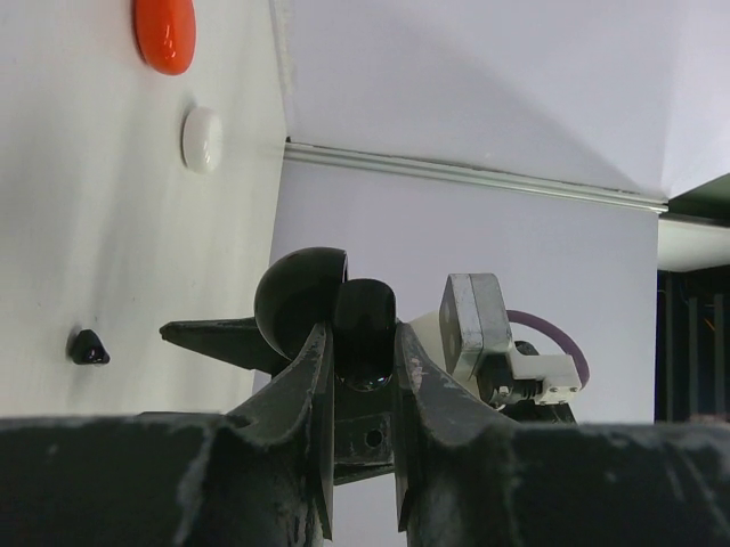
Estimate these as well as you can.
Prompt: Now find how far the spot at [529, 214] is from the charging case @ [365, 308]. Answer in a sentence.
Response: They're about 1002 mm apart.

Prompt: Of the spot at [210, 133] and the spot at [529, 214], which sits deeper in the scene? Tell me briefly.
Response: The spot at [529, 214].

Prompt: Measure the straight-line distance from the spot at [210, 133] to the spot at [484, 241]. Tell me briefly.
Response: About 799 mm, straight-line.

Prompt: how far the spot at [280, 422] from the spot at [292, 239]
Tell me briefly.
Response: Just about 922 mm.

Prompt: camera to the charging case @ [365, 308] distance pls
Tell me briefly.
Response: 130 mm, roughly.

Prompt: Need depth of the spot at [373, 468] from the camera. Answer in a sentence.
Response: It's roughly 205 mm from the lens.

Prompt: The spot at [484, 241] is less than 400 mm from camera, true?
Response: No

